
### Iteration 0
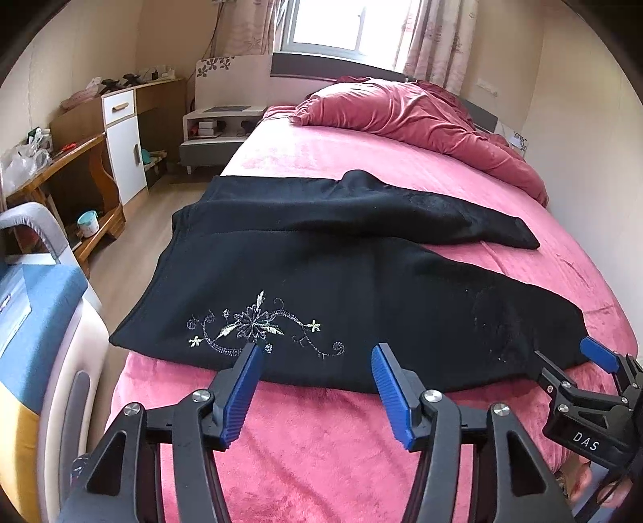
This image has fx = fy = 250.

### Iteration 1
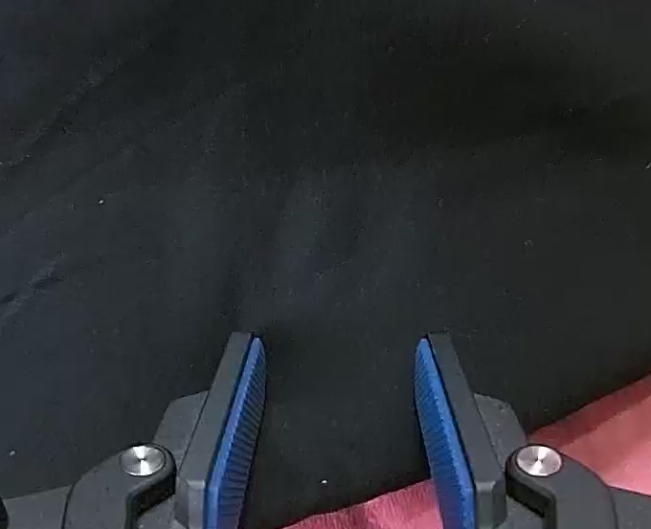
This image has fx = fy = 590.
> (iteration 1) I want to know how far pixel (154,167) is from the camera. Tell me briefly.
The camera is separated from pixel (154,167) by 13.4 cm.
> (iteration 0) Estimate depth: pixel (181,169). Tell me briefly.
Along the camera's viewing axis, pixel (181,169) is 158.1 cm out.
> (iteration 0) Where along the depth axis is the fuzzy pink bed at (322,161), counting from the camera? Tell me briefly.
The fuzzy pink bed at (322,161) is at a depth of 60.0 cm.
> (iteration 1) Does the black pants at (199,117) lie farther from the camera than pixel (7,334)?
Yes
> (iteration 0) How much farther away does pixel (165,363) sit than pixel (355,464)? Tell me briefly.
The camera's distance to pixel (165,363) is greater than its distance to pixel (355,464) by 4.5 cm.
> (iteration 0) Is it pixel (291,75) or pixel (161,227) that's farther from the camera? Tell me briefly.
Comparing pixel (161,227) and pixel (291,75), the more distant object is pixel (291,75).
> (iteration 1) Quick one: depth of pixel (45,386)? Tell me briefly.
Relative to the camera, pixel (45,386) sits at a depth of 11.5 cm.
